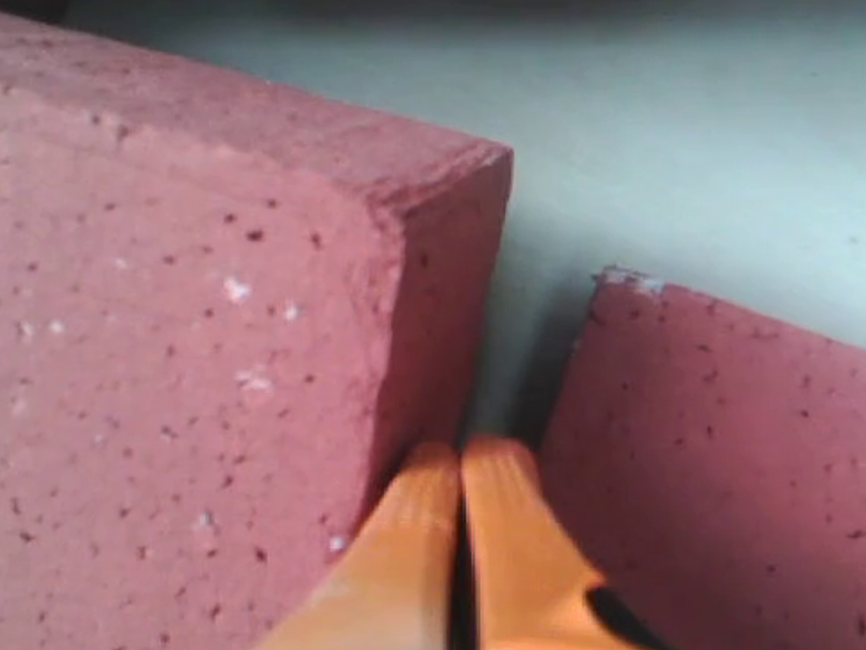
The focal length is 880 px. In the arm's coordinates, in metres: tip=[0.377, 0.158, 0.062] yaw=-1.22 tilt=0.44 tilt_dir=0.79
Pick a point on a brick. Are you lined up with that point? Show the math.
Brick: pixel (815, 509)
Where the gripper would land: (527, 426)
Gap right in the picture ≈ 0.052 m
Gap up in the picture ≈ -0.004 m
Picture right, in the arm's axes = (cos(yaw), sin(yaw)) = (cos(-1.22), sin(-1.22)) = (0.344, -0.939)
Picture up, in the arm's axes = (-sin(yaw), cos(yaw)) = (0.939, 0.344)
Move = gap right × picture right + gap up × picture up = 0.052 × (0.344, -0.939) + (-0.004) × (0.939, 0.344) = (0.014, -0.050) m
Target = tip + move = (0.377, 0.158) + (0.014, -0.050) = (0.391, 0.108) m
Distance to move = √(0.014² + (-0.050)²) = 0.052 m
Lined up (within 0.02 m)? 0.052 ≥ 0.02, so no
